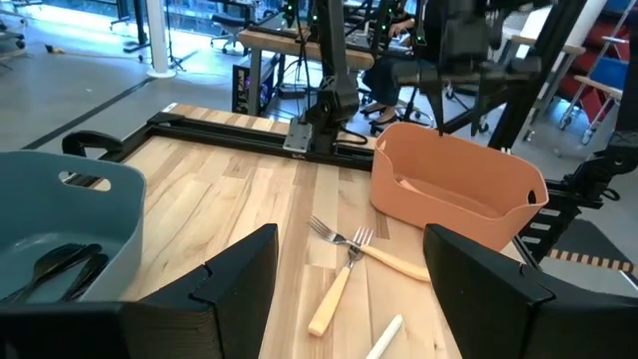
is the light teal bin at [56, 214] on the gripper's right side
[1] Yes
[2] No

2

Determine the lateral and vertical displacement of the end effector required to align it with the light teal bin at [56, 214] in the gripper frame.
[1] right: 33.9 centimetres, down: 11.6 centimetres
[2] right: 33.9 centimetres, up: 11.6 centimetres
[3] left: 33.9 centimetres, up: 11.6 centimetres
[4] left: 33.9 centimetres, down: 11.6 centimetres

4

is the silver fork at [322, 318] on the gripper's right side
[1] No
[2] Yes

1

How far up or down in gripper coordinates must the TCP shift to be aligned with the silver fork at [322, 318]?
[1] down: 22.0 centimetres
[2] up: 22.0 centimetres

1

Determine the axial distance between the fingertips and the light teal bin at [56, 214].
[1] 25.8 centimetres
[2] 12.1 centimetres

1

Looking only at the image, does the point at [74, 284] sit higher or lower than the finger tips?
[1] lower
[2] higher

1

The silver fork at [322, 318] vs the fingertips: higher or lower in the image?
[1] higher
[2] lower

2

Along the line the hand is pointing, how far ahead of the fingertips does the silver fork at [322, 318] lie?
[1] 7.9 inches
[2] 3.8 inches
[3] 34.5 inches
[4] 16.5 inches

1

